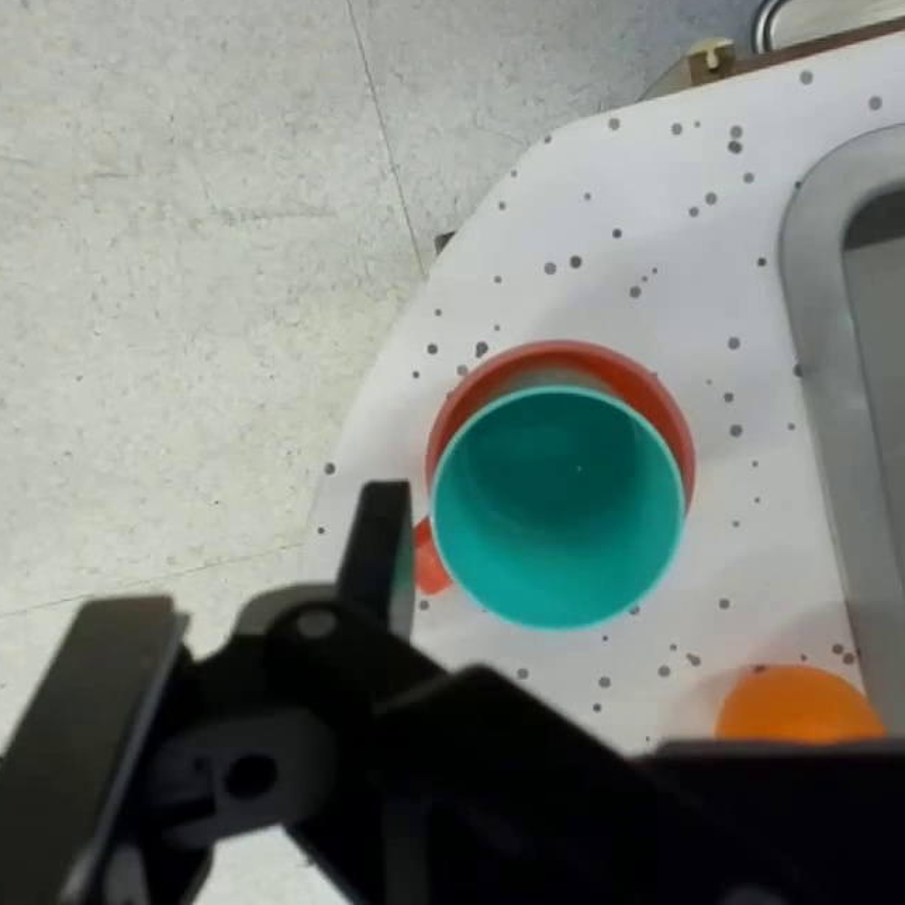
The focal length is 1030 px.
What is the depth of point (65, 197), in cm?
80.0
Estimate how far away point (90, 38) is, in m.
0.78
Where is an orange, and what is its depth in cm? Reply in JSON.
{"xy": [794, 703], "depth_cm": 25.2}
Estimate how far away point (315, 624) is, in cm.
10.9
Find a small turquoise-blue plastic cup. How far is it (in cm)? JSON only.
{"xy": [556, 505], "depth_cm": 25.9}
